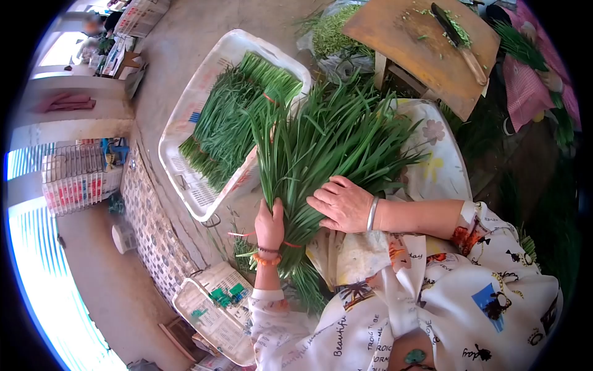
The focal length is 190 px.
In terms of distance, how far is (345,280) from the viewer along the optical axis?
31.5 cm

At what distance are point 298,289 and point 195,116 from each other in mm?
1050

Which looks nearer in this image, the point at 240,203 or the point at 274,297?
the point at 274,297

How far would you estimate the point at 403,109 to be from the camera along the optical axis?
38.4 cm

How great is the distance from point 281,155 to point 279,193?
76mm

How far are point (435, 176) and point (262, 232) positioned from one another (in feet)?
1.218

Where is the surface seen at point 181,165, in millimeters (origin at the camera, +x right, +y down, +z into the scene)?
(-581, -109, 803)

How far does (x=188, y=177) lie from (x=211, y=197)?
0.508ft

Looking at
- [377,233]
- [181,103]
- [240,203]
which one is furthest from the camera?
[240,203]

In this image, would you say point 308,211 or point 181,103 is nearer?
point 308,211

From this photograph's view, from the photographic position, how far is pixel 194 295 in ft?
3.561

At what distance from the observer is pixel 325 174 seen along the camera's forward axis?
0.352m

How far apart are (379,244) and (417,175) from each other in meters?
0.176

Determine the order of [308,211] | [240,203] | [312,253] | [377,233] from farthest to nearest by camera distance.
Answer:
[240,203] > [312,253] > [308,211] > [377,233]

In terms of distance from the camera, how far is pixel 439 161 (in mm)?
320

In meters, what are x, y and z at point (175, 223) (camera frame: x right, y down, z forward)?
(-1.022, 0.296, 1.316)

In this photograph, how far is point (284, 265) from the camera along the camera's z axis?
0.389 metres

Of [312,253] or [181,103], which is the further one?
[181,103]

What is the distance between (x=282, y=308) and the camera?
0.327 meters

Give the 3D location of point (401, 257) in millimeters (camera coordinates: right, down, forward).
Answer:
(131, 88, 206)

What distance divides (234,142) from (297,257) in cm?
47.9

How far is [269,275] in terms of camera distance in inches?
13.11

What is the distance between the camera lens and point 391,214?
26.0 centimetres
